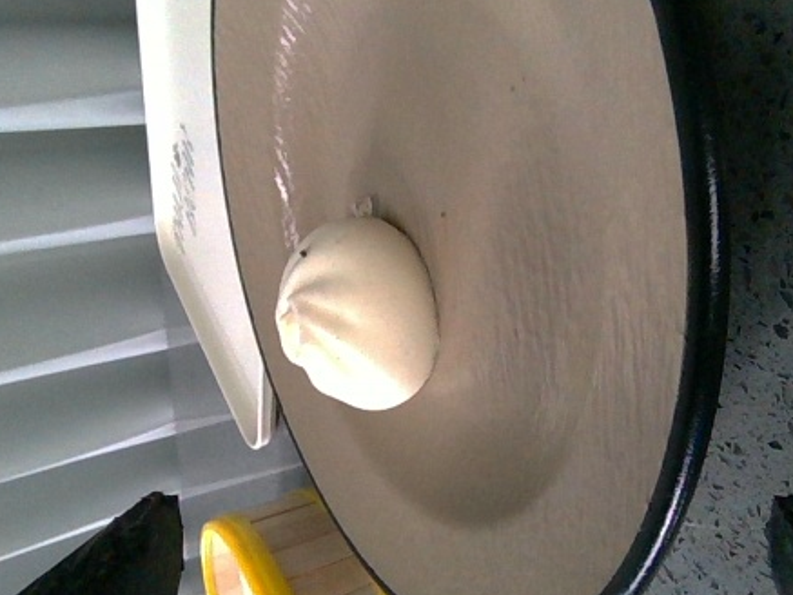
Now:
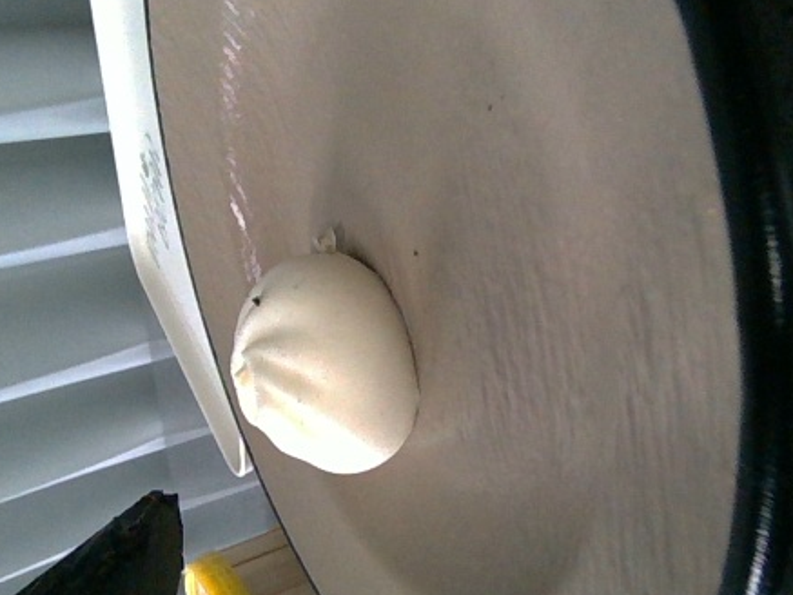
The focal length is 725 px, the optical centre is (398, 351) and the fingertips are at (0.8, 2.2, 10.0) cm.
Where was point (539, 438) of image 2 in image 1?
[542, 364]
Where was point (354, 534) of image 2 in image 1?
[377, 467]
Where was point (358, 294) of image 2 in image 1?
[391, 250]
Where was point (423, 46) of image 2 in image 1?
[459, 38]
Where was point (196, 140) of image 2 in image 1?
[248, 121]
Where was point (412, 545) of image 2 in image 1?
[428, 471]
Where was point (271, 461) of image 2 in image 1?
[305, 402]
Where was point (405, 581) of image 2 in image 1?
[420, 504]
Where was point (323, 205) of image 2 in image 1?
[362, 177]
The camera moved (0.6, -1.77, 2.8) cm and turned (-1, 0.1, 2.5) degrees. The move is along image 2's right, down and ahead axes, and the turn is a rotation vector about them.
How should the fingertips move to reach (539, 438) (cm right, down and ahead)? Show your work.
Match in image 1: (542, 364)
Lens distortion: small
Without the rotation = (542, 364) rotated by (1, -0.1, -2.5) degrees = (541, 345)
Shift in y = 345 − 438 = -93 px
Pixels from centre = 345 − 351 = -6 px
Depth = (focal length × move down − pixels from centre × move ahead) ÷ shift = (725 × (-1.77) − (-6) × 2.8) ÷ (-93) = (-1283.25 − (-16.8)) ÷ (-93) = -1266.45 ÷ (-93) = 13.6 cm
Right of the camera = (x − centre x) × depth ÷ focal length = (539 − 398) × 13.6 ÷ 725 = 2.6 cm
Down from the camera = (y − centre y) × depth ÷ focal length = (438 − 351) × 13.6 ÷ 725 = 1.6 cm
From the fingertips = (right, down, depth) − fingertips = (2.6, 1.6, 13.6) − (0.8, 2.2, 10.0) = (1.8, -0.6, 3.6) cm
Between the fingers? no
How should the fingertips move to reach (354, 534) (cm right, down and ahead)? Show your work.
Match in image 1: (377, 467)
Lens distortion: small
Without the rotation = (377, 467) rotated by (1, -0.1, -2.5) degrees = (381, 455)
Shift in y = 455 − 534 = -79 px
Pixels from centre = 455 − 351 = 104 px
Depth = (focal length × move down − pixels from centre × move ahead) ÷ shift = (725 × (-1.77) − 104 × 2.8) ÷ (-79) = (-1283.25 − 291.2) ÷ (-79) = -1574.45 ÷ (-79) = 19.9 cm
Right of the camera = (x − centre x) × depth ÷ focal length = (354 − 398) × 19.9 ÷ 725 = -1.2 cm
Down from the camera = (y − centre y) × depth ÷ focal length = (534 − 351) × 19.9 ÷ 725 = 5.0 cm
From the fingertips = (right, down, depth) − fingertips = (-1.2, 5.0, 19.9) − (0.8, 2.2, 10.0) = (-2.0, 2.8, 9.9) cm
Between the fingers? no
